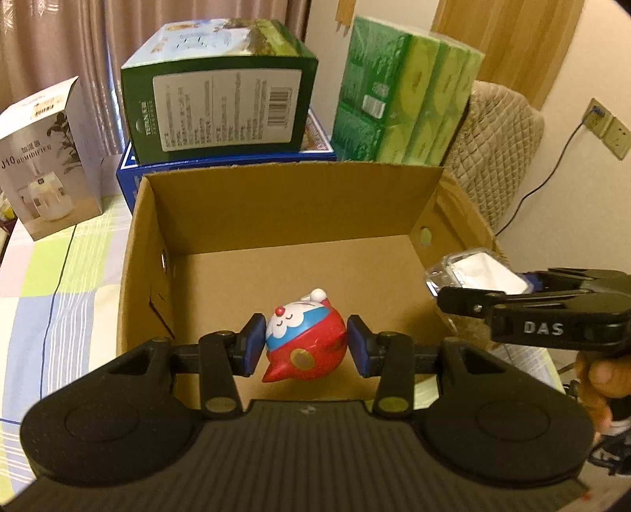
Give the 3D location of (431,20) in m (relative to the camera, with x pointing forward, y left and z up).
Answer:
(0.393, -0.232, 0.436)

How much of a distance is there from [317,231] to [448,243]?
6.35 inches

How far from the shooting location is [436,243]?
1.147 ft

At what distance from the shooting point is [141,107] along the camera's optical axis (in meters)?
0.238

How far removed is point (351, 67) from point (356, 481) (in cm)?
41.0

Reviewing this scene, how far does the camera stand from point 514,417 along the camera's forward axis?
4.6 centimetres

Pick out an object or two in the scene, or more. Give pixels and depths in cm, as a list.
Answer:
- red-and-blue toy (303,342): 12.7 cm
- tablecloth (59,275): 28.1 cm
- big box (284,205): 30.7 cm
- tissue packs (410,94): 32.8 cm

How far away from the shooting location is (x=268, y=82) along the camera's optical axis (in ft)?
0.851

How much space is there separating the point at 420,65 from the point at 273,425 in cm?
39.2

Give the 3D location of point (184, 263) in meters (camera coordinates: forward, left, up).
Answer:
(0.325, 0.145, -0.015)

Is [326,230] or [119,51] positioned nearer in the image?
[326,230]

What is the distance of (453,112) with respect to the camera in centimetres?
42.6

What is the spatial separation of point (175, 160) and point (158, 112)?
6.7 centimetres

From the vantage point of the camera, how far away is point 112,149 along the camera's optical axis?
1.159 metres

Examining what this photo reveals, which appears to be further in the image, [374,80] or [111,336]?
[374,80]

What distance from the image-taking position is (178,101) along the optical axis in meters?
0.247

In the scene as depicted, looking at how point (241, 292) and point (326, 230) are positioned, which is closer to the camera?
point (241, 292)

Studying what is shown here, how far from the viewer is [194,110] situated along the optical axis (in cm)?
26.2
